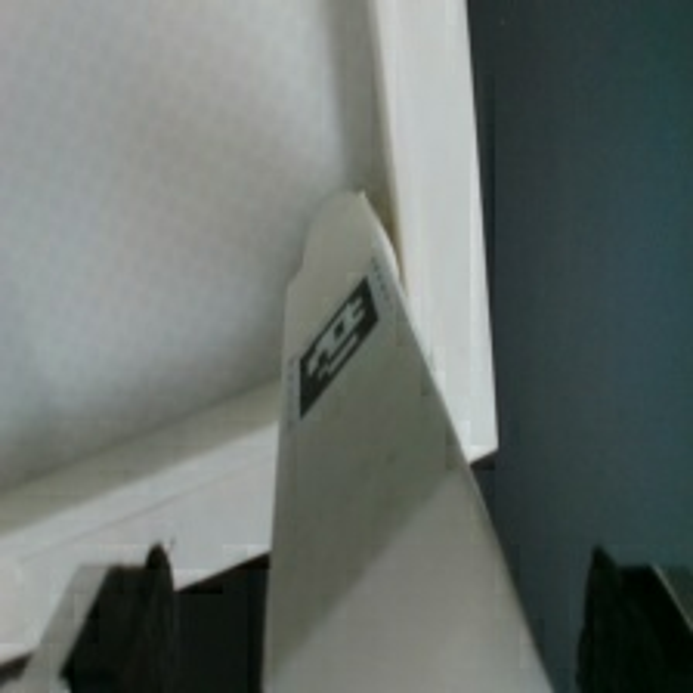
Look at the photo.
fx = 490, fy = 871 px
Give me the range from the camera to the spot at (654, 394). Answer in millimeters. Looks like 212 mm.
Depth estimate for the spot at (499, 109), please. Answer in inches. Estimated at 7.2 in.
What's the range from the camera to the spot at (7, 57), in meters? 0.164 m.
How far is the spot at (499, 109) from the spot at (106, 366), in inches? Approximately 6.2 in.
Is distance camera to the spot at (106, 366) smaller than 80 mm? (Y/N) N
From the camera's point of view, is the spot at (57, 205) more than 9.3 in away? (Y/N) N
